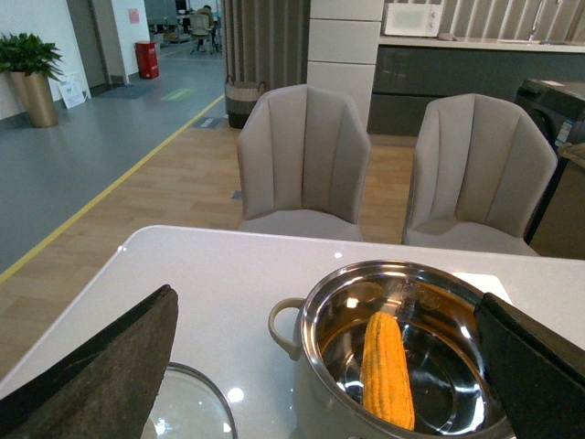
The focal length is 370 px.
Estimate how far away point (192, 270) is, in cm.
68.8
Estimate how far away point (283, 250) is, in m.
0.747
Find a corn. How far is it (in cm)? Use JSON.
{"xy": [385, 372], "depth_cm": 38.4}
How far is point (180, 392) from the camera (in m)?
0.465
